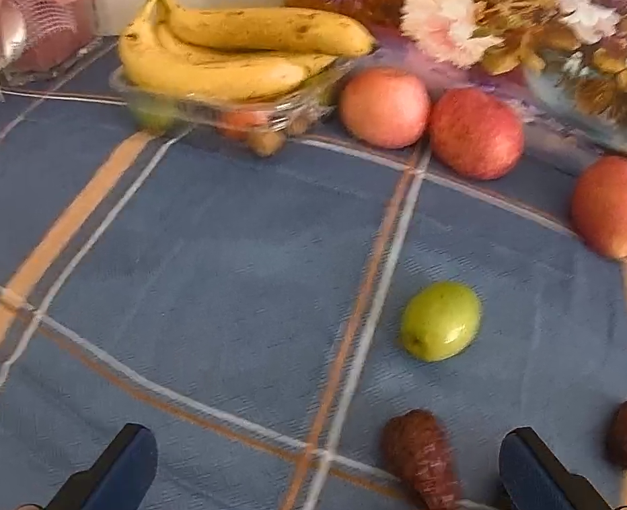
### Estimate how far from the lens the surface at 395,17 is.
317 mm or so.

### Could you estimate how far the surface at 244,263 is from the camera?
Looks like 256 mm.

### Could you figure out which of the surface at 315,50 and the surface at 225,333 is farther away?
Probably the surface at 315,50.

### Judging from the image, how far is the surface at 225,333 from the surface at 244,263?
About 49 mm, straight-line.

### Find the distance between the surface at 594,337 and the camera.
About 229 mm.

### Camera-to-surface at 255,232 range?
Looks like 271 mm.

